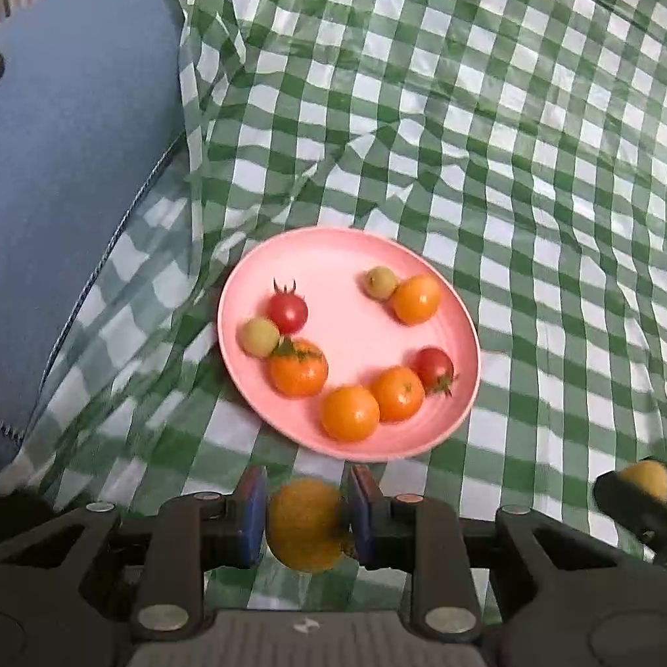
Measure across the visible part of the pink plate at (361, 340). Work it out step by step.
Physical size ≈ 19.7 cm
Opposite edges: (220, 301), (478, 387)
Size in pixels = sqrt((478 - 220)^2 + (387 - 301)^2) = 272 px
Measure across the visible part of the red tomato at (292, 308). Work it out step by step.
Physical size ≈ 2.9 cm
Opposite edges: (266, 307), (308, 309)
Size in pixels = sqrt((308 - 266)^2 + (309 - 307)^2) = 42 px
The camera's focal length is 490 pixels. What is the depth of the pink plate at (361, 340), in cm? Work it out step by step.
Distance = focal length * physical size / size in pixels = 490 * 19.7 / 272 = 35.5 cm
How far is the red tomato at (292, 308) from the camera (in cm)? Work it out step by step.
Distance = focal length * physical size / size in pixels = 490 * 2.9 / 42 = 33.8 cm
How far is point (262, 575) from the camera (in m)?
0.277
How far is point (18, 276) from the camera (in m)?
0.221
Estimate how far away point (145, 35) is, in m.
0.313
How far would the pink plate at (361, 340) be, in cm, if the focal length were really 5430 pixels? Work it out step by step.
Distance = focal length * physical size / size in pixels = 5430 * 19.7 / 272 = 393.3 cm
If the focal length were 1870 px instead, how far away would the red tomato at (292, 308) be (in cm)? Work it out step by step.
Distance = focal length * physical size / size in pixels = 1870 * 2.9 / 42 = 129.1 cm
